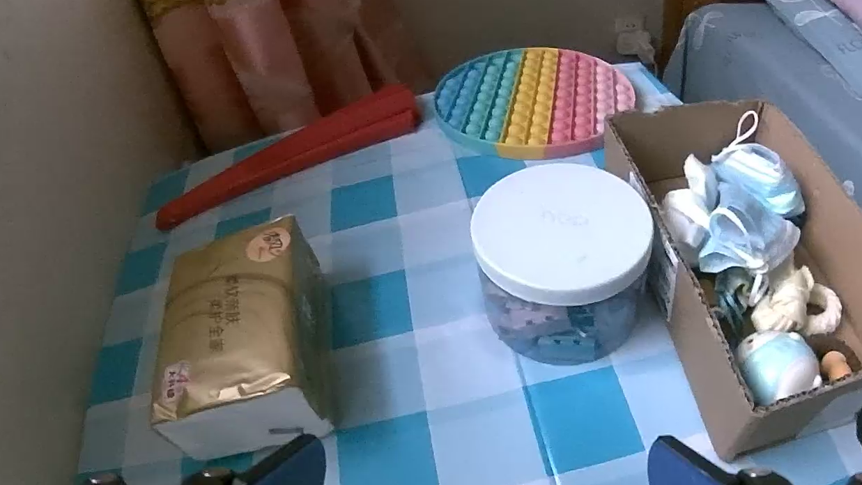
In reality, the white lid is 10 cm wide.
The straight-line distance between the checked blue cloth at column 475, row 460 and the light-blue face mask at column 750, row 165 is 26 cm.
